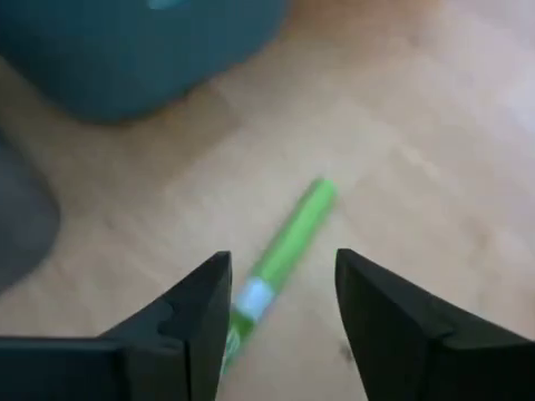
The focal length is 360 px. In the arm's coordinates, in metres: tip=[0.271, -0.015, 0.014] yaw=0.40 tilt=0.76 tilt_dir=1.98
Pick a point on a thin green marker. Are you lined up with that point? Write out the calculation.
Thin green marker: at (278, 265)
Going straight down, the gripper lands at: (274, 281)
Offset right in the picture ≈ 0.001 m
Offset up in the picture ≈ 0.006 m
Picture right, in the arm's axes = (cos(yaw), sin(yaw)) = (cos(0.40), sin(0.40)) = (0.921, 0.389)
Picture up, in the arm's axes = (-sin(yaw), cos(yaw)) = (-0.389, 0.921)
Move = offset right · picture right + offset up · picture up = 0.001 · (0.921, 0.389) + 0.006 · (-0.389, 0.921) = (-0.001, 0.006) m
Goal = tip + move = (0.271, -0.015) + (-0.001, 0.006) = (0.270, -0.009) m
Length of the move = √((-0.001)² + 0.006²) = 0.006 m
Lined up (within 0.02 m)? 0.006 < 0.02, so yes
